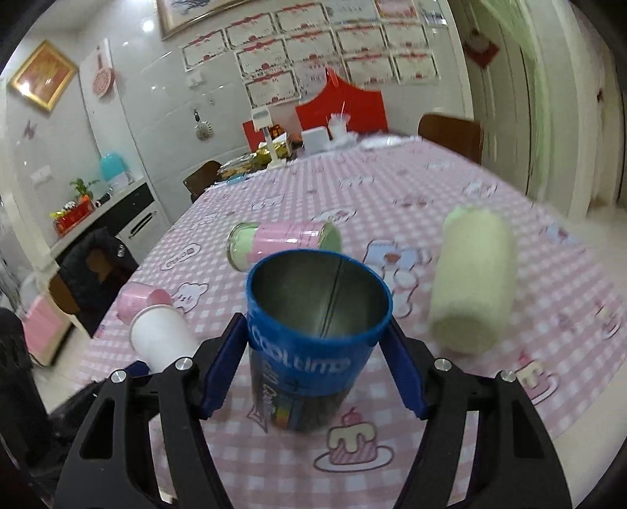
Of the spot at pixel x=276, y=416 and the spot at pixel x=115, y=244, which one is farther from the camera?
the spot at pixel x=115, y=244
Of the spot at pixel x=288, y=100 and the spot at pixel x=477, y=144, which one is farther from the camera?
the spot at pixel x=288, y=100
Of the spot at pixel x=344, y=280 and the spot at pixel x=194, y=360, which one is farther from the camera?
the spot at pixel x=344, y=280
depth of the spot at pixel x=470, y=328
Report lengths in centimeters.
13.2 cm
